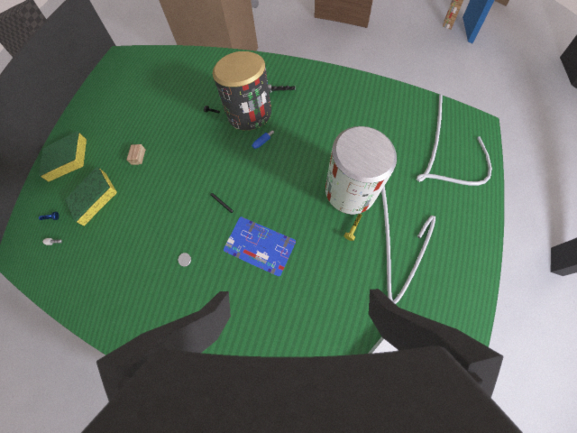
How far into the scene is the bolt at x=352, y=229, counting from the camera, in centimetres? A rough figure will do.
38 centimetres

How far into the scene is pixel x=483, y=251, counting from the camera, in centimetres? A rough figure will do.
37 centimetres

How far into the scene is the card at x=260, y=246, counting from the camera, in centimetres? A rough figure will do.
39 centimetres

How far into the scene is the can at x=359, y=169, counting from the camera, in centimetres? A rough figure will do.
30 centimetres

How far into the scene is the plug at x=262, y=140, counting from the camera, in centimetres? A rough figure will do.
43 centimetres

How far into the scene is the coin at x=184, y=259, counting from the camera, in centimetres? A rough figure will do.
39 centimetres

